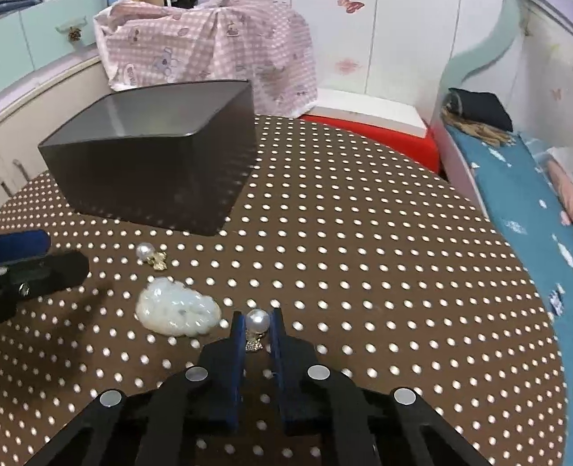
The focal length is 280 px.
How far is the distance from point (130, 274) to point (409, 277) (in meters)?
0.16

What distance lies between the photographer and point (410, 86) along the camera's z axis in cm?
118.6

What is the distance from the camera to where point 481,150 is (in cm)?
90.6

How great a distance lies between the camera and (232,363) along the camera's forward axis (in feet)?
0.27

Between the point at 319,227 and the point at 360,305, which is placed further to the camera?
the point at 319,227

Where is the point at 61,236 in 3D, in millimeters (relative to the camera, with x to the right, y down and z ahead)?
(-174, -1, 163)

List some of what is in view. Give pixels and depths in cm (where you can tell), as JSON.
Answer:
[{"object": "pearl earring", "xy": [259, 320], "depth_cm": 11.5}, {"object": "white jade pendant", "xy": [178, 311], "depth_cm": 12.2}, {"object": "blue sheet", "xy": [527, 209]}]

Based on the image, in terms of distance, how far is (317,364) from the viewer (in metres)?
0.08

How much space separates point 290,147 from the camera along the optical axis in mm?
238

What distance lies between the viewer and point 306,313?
0.13 metres

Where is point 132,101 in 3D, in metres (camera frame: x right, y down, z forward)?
(-0.112, -0.103, 0.169)

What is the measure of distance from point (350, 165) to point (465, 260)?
11.9cm

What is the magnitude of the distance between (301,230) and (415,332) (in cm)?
9.0

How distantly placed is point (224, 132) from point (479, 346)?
0.620ft

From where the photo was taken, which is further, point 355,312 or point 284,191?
point 284,191

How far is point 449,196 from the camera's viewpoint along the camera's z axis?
0.20 metres

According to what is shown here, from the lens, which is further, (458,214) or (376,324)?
(458,214)

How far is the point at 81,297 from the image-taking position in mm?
130
